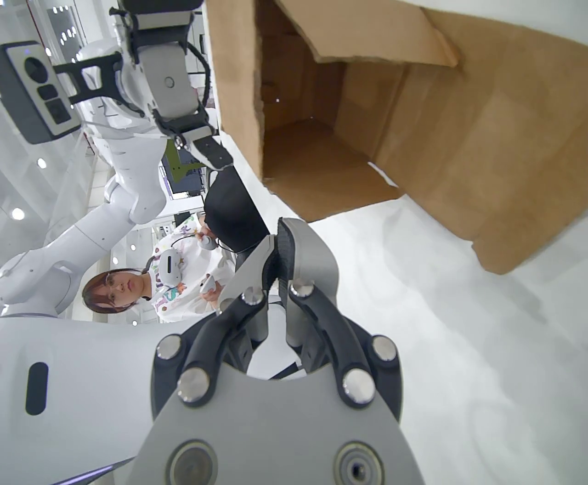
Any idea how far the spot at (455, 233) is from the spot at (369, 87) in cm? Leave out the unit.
10.0
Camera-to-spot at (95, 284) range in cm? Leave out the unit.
81.2
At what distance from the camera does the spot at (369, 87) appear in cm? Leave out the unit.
13.3
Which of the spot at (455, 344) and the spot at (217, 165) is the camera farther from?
spot at (217, 165)
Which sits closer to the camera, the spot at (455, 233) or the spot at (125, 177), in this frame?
spot at (455, 233)
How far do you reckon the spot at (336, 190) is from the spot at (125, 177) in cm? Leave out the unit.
41.5
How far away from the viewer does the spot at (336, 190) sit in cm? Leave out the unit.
13.1
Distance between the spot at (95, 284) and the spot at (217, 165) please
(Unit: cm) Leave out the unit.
96.9
